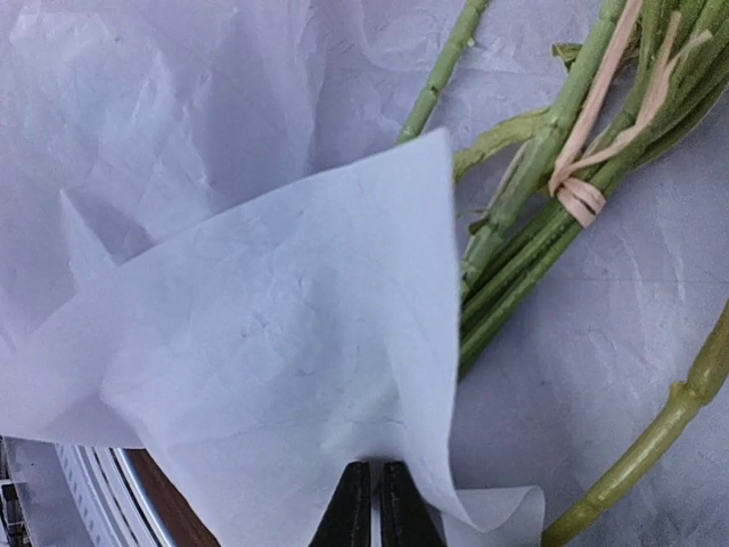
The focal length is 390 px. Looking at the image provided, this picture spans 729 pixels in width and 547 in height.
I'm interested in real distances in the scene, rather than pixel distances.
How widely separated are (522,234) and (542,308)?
0.060 feet

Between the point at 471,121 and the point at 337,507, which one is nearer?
the point at 337,507

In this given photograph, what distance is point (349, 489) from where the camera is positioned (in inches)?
2.98

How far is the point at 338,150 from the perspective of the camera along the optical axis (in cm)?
11.3

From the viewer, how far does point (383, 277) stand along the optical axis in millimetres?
92

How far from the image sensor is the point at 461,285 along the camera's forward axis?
0.083 meters

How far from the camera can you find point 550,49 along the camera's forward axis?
0.276 ft

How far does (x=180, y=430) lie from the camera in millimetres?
110

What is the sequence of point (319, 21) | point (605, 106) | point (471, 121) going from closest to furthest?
point (605, 106) < point (471, 121) < point (319, 21)

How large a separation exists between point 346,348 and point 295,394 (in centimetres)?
2.1

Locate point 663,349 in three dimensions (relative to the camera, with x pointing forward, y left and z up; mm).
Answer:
(67, -64, -17)

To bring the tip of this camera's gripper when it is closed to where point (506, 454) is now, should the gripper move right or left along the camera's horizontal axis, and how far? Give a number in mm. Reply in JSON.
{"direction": "right", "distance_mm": 31}

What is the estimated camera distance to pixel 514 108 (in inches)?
3.47

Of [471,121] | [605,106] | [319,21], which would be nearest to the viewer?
[605,106]

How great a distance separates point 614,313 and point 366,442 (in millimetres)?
67

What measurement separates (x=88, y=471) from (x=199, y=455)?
0.573 feet

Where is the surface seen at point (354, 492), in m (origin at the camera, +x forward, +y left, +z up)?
(0.075, 0.003, -0.048)

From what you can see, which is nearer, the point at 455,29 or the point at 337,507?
the point at 337,507

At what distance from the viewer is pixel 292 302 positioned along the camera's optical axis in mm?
106

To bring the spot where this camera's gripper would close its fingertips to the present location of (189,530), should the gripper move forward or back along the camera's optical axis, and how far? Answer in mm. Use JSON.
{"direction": "forward", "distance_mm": 43}

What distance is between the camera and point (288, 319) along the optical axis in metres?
0.105

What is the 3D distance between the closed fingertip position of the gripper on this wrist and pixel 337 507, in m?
0.025

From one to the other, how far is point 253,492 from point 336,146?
0.111 meters

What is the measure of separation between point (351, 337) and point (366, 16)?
4.10 inches

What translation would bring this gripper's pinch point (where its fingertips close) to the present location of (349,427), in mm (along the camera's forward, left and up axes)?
(4, 7, 14)

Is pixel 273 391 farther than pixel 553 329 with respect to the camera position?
Yes

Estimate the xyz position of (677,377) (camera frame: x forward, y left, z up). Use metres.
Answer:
(0.064, -0.068, -0.023)
